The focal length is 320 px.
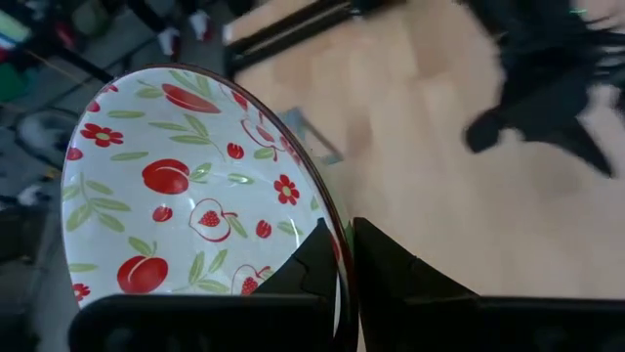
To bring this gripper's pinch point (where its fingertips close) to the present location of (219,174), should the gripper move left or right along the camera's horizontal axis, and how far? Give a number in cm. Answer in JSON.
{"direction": "left", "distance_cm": 5.5}

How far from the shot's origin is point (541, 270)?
0.365 meters

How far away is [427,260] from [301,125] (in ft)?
0.811

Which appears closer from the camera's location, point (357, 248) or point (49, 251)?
point (357, 248)

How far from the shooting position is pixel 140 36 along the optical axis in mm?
2809

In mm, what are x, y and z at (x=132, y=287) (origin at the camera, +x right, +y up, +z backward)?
(-87, -52, -150)

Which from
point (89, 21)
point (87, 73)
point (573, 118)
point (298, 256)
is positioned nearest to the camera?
point (298, 256)

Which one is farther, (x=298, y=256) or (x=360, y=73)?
(x=360, y=73)

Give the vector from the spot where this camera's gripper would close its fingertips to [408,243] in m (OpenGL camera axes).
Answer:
(0.122, -0.071, -0.335)

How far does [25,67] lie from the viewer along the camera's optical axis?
10.245 feet

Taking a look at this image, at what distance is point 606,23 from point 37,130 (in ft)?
8.960

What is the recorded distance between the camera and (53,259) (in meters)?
2.270

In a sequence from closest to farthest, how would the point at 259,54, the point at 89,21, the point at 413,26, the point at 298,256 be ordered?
the point at 298,256
the point at 413,26
the point at 259,54
the point at 89,21

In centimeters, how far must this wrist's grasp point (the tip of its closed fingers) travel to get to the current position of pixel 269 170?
4.4

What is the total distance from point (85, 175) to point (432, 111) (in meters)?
0.466

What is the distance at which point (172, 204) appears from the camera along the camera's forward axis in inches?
6.17

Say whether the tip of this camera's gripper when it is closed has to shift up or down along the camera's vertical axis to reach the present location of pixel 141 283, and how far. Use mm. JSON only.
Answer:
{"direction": "down", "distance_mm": 31}

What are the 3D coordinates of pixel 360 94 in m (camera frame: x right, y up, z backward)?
(0.082, 0.154, -0.569)

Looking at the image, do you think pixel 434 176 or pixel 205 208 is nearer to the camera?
pixel 205 208

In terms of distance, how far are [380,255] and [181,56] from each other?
113.43 inches

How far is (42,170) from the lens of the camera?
8.734 feet

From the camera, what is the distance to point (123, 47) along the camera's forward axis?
112.87 inches

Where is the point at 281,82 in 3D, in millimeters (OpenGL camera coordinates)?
(-71, 207, -674)

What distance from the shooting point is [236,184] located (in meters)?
0.146

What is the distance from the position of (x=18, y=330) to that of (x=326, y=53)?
2.774 metres

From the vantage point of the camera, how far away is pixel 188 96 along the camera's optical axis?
12.5 centimetres

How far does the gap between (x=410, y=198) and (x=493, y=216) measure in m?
0.110
